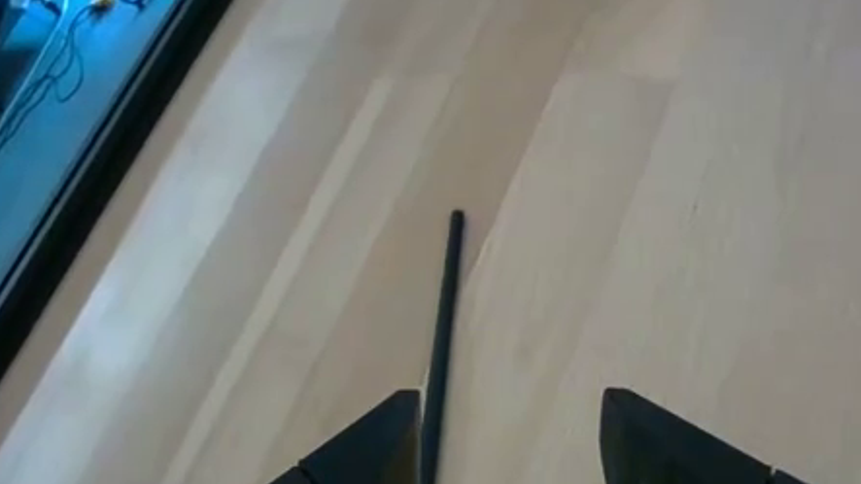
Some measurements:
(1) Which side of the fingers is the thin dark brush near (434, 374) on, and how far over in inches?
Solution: Left: 0.5 in
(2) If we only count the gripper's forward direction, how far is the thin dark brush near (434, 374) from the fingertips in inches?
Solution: Approximately 4.2 in
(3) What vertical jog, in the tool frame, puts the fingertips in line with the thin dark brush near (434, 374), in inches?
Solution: Down: 1.6 in
